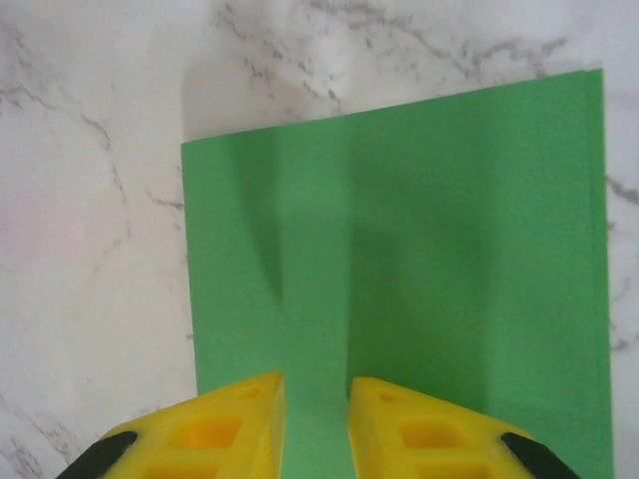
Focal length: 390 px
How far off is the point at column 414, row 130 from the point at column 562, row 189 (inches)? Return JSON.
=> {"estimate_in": 1.2}
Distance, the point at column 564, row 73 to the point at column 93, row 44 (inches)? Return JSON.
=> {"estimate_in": 5.5}
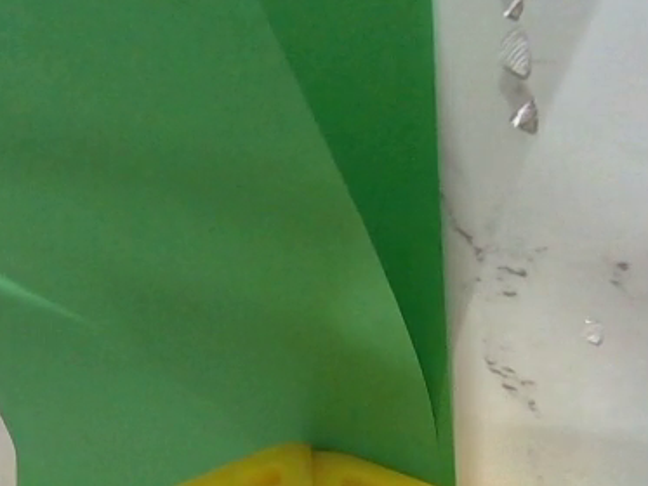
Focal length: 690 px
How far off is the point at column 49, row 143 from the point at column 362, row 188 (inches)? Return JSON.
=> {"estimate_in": 1.9}
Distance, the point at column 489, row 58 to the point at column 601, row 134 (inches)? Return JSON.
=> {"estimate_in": 0.5}
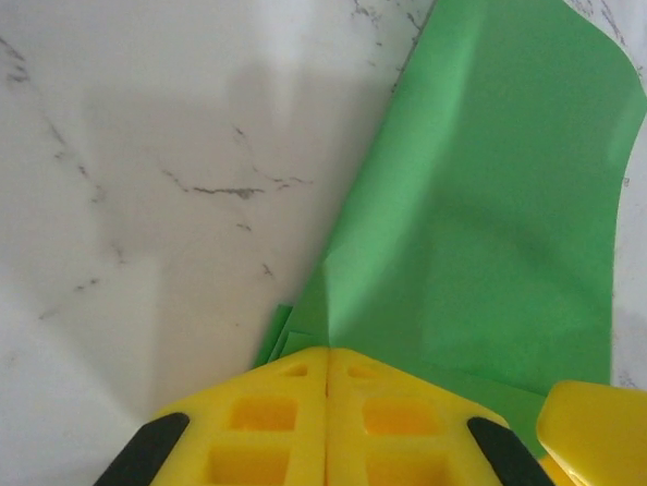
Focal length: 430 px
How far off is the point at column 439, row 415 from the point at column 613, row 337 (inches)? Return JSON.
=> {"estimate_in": 5.4}
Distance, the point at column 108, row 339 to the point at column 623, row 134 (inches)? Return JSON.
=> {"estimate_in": 6.4}
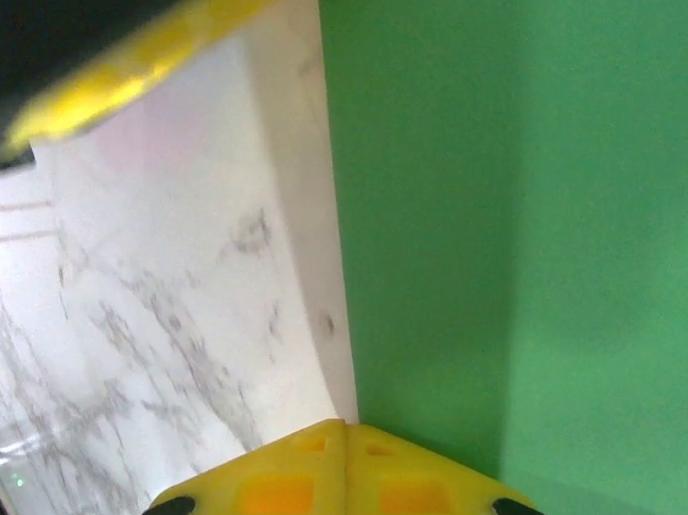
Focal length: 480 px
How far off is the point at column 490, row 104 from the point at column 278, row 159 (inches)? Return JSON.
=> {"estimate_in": 1.7}
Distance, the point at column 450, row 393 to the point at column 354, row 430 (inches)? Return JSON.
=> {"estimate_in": 0.8}
